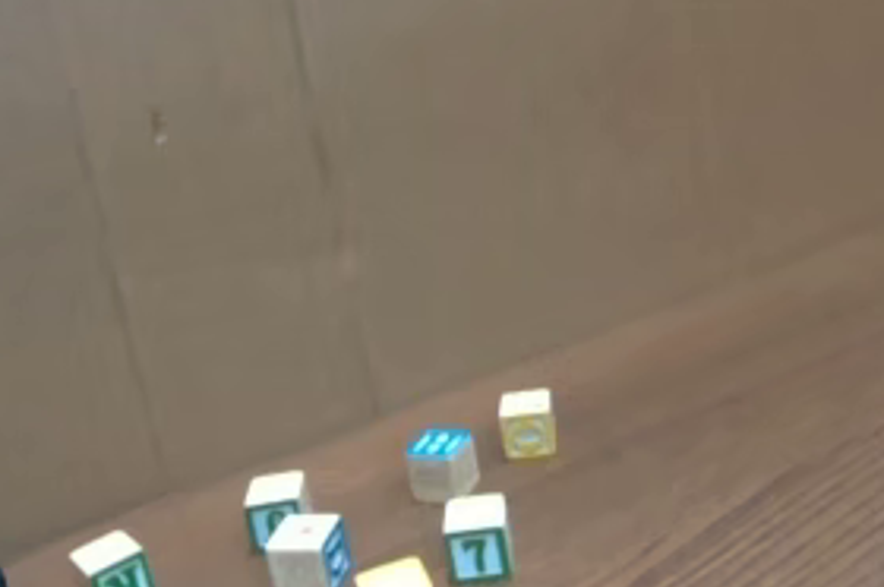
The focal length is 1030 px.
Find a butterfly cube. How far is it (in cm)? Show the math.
Location: (304, 547)
Endpoints: (269, 555), (348, 555)
Span in the image = 348 − 269 = 79 px
Physical span ≈ 3.9 cm
Depth = focal length × physical span / span in the image = 1030 × 3.9 / 79 = 50.8 cm
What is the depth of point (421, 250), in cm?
70.8
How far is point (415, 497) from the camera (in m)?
0.602
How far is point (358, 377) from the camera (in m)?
0.701
